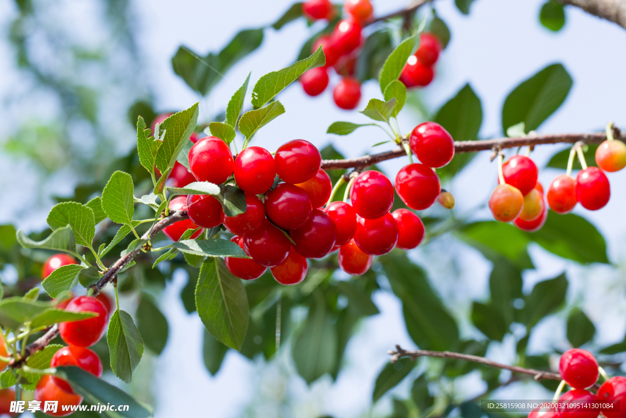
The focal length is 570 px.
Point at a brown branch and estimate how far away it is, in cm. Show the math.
Location: (470, 358)
Edges: (391, 349), (560, 376)
Size in the image = sqrt((560 - 391)**2 + (376 - 349)**2) = 171 px
Real size ~ 6.0 cm
Distance from the camera = focal length * real size / size in the image = 570 * 6.0 / 171 = 20.0 cm
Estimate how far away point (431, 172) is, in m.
0.190
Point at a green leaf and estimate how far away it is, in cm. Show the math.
Location: (222, 303)
Edges: (209, 258), (235, 349)
Size in the image = sqrt((235 - 209)**2 + (349 - 258)**2) = 95 px
Real size ~ 3.2 cm
Distance from the camera = focal length * real size / size in the image = 570 * 3.2 / 95 = 19.2 cm
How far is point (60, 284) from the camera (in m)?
0.168
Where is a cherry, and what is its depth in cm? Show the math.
Location: (84, 325)
Edges: (72, 344), (97, 298)
Size in the image = sqrt((97 - 72)**2 + (344 - 298)**2) = 52 px
Real size ~ 1.6 cm
Distance from the camera = focal length * real size / size in the image = 570 * 1.6 / 52 = 17.5 cm
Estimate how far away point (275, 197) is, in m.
0.164
